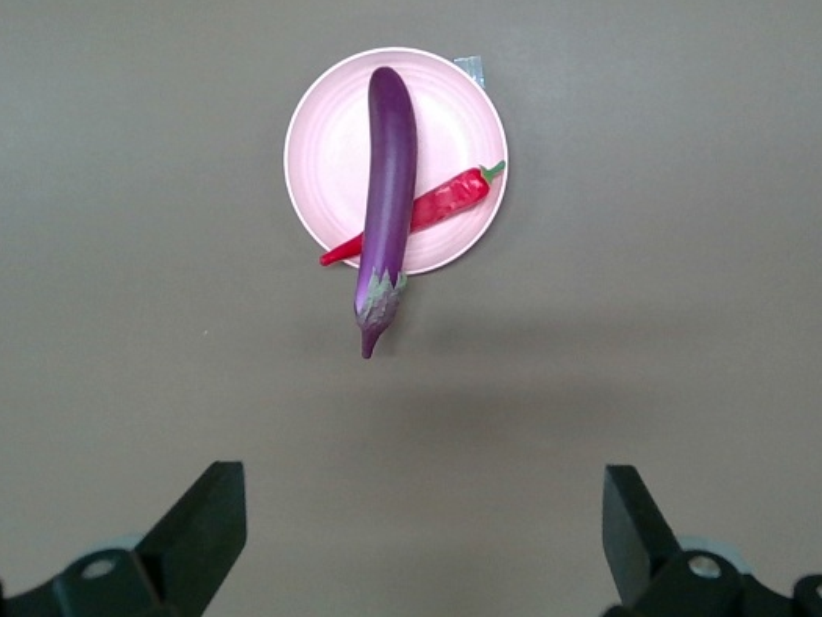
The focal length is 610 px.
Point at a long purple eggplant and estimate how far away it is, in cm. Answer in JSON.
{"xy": [382, 281], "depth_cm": 49.7}
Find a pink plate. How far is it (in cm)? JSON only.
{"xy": [326, 162], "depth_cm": 54.7}
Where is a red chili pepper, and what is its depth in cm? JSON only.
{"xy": [465, 190], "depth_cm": 51.5}
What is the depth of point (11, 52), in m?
0.563
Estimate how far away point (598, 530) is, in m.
0.567
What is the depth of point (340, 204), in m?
0.550
